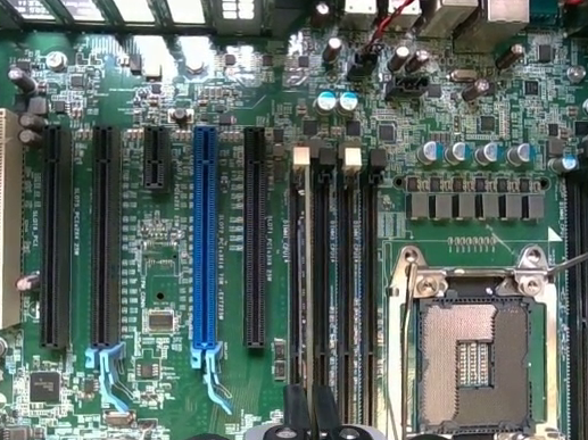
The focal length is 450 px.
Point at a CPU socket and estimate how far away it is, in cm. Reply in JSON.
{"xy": [472, 353], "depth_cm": 19.4}
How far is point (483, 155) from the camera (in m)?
0.193
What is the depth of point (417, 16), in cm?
18.5
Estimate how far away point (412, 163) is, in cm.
19.7
